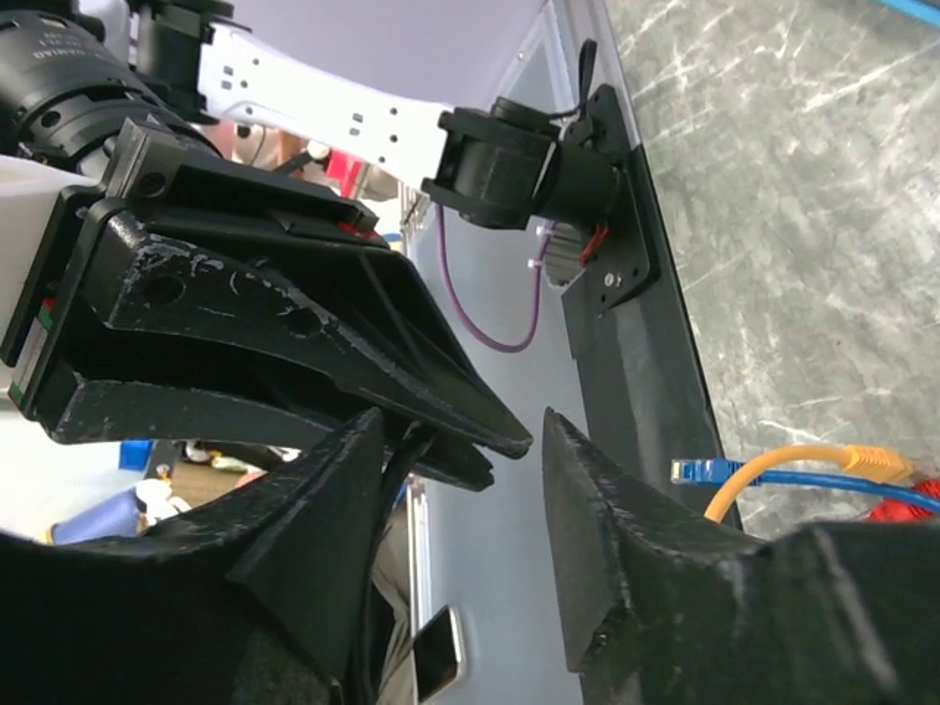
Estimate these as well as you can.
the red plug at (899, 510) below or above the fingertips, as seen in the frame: below
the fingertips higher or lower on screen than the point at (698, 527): higher
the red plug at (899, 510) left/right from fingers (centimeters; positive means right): 18.7
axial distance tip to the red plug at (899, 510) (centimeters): 2.6
